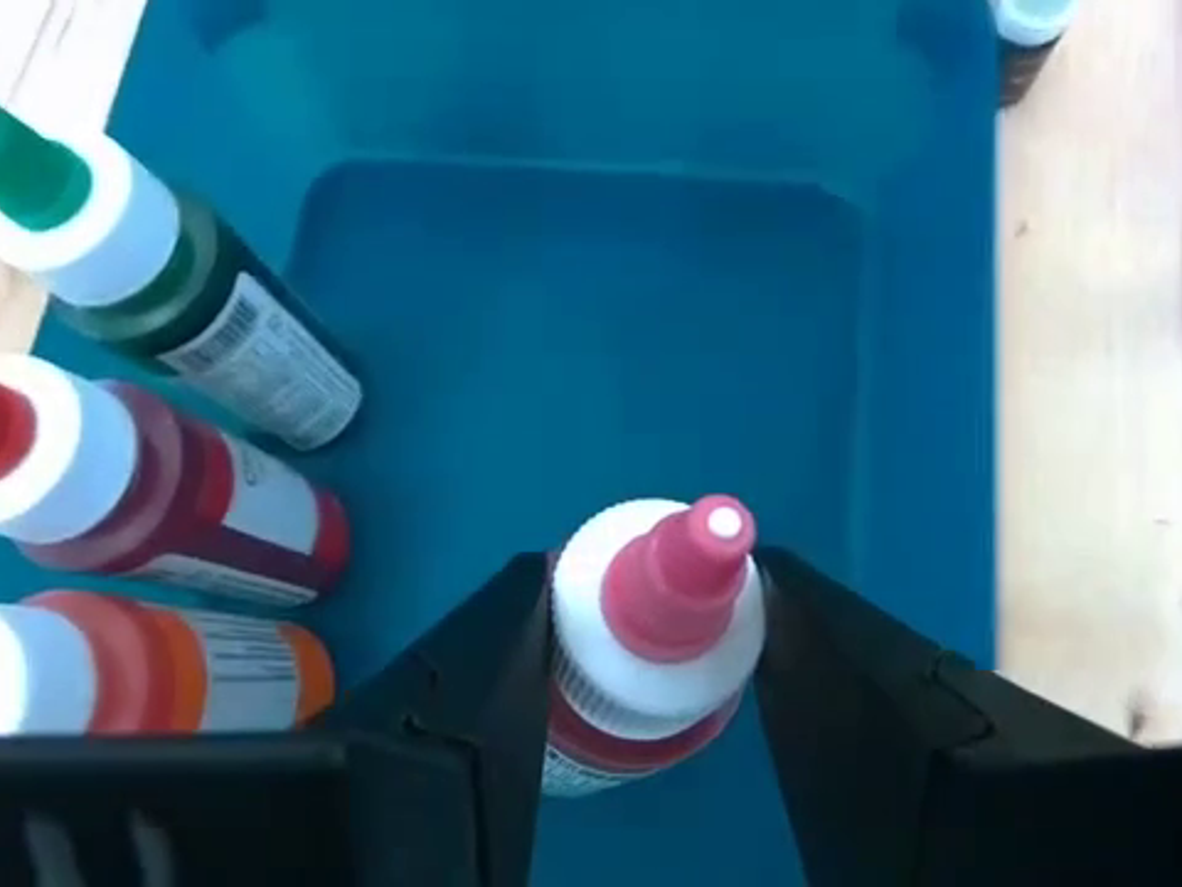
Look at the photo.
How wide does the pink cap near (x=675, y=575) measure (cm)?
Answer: 1.3 centimeters
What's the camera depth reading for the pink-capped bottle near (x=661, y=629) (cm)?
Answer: 8.7 centimeters
